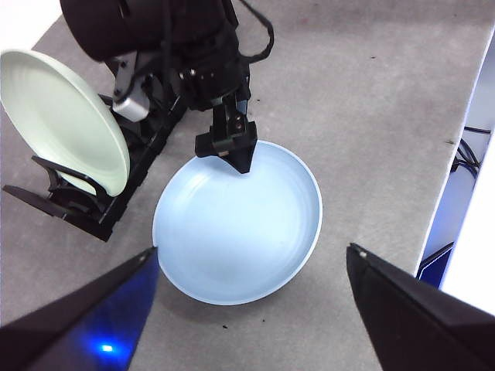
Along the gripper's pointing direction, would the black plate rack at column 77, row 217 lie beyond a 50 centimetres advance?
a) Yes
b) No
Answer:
b) No
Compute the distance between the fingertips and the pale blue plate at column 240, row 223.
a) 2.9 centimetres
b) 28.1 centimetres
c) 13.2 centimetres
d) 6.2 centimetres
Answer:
b) 28.1 centimetres
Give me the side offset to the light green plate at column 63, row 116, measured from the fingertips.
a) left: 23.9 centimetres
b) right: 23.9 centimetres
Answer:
a) left: 23.9 centimetres
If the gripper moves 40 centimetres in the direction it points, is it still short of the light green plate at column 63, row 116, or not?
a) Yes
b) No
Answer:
b) No
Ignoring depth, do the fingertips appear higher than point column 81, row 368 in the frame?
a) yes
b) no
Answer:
a) yes
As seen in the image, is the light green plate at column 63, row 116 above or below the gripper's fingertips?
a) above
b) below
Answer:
a) above
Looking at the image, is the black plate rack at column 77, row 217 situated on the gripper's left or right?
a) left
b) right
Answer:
a) left
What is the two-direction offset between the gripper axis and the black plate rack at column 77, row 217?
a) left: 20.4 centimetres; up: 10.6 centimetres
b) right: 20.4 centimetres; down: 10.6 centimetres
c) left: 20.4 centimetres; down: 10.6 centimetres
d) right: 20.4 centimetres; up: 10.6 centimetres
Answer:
c) left: 20.4 centimetres; down: 10.6 centimetres
